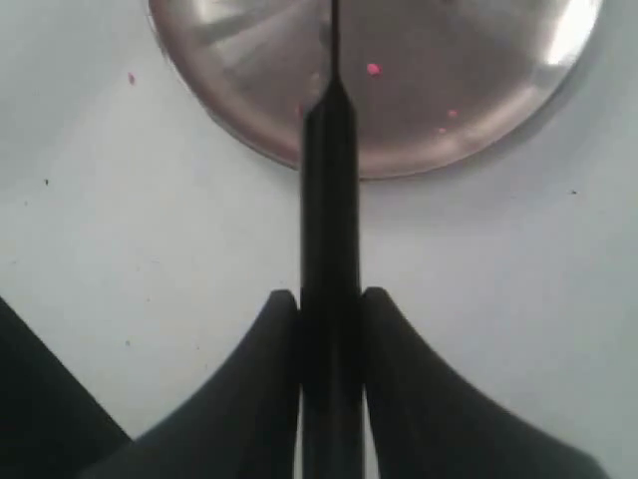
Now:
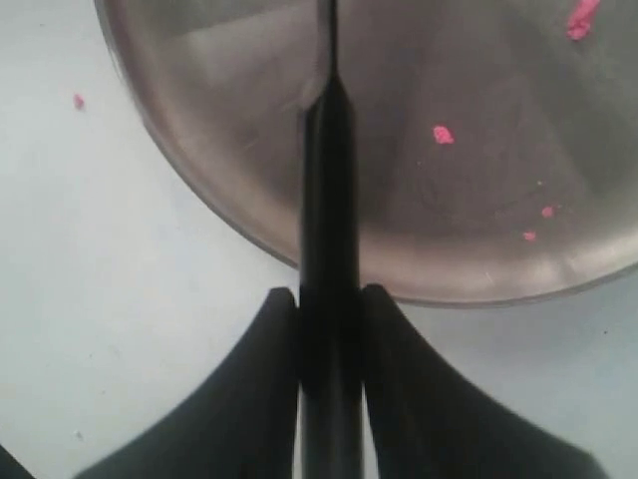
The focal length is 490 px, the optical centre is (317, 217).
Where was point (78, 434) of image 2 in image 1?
[131, 342]
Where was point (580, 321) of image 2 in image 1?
[490, 201]
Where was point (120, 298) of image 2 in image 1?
[164, 226]
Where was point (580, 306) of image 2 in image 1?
[488, 190]
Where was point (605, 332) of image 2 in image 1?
[509, 207]
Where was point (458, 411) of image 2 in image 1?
on the gripper
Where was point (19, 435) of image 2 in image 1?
[83, 350]
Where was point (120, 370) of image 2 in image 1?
[164, 283]
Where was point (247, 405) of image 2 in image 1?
on the gripper
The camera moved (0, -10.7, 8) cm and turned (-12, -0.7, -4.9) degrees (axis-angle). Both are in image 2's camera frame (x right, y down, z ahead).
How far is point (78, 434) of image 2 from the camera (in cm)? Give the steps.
Match in image 1: (131, 342)
Lens distortion: small
Without the rotation = (131, 342) rotated by (12, 0.7, 4.9) degrees = (137, 221)
Disparity in y = 221 - 434 = -213 px
Pixels from centre = 221 - 217 = 4 px
Depth = (focal length * move down - pixels from centre * move ahead) / disparity = (490 * (-10.7) - 4 * 8) / (-213) = (-5243 - 32) / (-213) = -5275 / (-213) = 24.8 cm
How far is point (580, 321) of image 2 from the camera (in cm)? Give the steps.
Match in image 1: (490, 201)
Lens distortion: small
Without the rotation = (490, 201) rotated by (12, 0.7, 4.9) degrees = (507, 112)
Disparity in y = 112 - 321 = -209 px
Pixels from centre = 112 - 217 = -105 px
Depth = (focal length * move down - pixels from centre * move ahead) / disparity = (490 * (-10.7) - (-105) * 8) / (-209) = (-5243 - (-840)) / (-209) = -4403 / (-209) = 21.1 cm
